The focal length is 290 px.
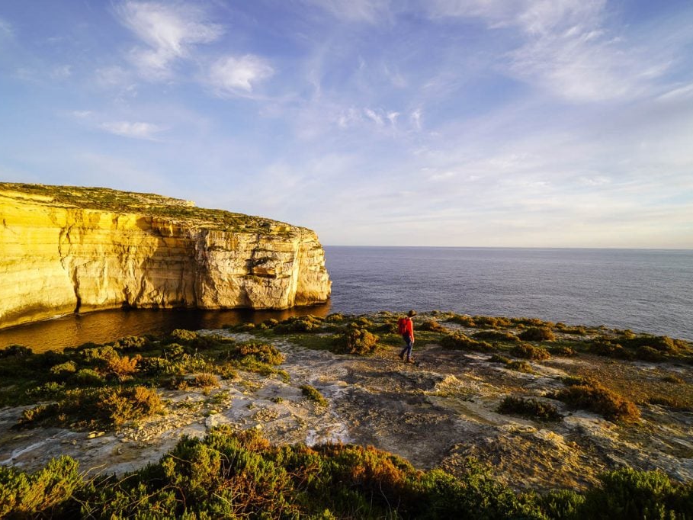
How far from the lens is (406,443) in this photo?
24.7 feet

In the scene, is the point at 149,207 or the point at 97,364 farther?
the point at 149,207

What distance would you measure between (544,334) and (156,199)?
190 ft

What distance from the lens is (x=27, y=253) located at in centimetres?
2844

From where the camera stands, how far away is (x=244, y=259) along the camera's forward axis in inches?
1481

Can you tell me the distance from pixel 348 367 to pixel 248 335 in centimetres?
1100

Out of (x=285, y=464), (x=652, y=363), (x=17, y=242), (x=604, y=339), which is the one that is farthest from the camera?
(x=17, y=242)

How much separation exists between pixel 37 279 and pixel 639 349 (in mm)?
50065

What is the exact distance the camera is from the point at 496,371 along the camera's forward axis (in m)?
13.4

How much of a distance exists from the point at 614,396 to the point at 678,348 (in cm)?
1509

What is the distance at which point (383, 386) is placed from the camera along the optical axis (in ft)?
37.5

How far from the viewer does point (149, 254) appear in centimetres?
3693

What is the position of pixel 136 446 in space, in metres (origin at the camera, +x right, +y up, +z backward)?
(-4.47, -3.98, -6.15)

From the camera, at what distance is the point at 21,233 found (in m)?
27.9

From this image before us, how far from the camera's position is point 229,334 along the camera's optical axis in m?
22.4

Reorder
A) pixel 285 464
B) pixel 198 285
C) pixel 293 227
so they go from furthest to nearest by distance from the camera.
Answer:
1. pixel 293 227
2. pixel 198 285
3. pixel 285 464

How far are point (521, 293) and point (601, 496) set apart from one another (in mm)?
54244

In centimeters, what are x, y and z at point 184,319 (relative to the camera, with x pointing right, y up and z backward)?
(-1853, -688, -3294)

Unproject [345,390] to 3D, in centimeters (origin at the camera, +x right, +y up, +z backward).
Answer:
(-4, -489, -1087)

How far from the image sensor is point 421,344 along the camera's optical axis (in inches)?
739

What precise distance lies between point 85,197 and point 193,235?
16.2 metres

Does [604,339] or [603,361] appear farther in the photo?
[604,339]

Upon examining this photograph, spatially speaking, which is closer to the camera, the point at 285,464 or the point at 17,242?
the point at 285,464
